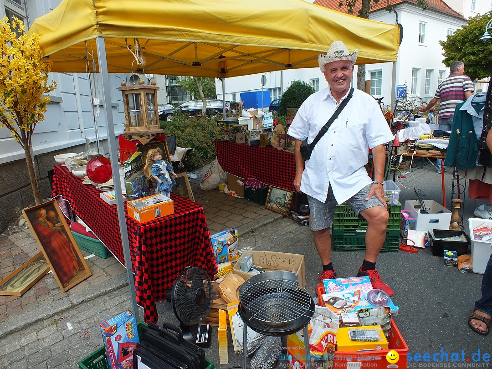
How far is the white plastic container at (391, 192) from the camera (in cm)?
348.0
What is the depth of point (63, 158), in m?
4.014
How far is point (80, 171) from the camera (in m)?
3.408
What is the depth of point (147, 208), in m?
2.344
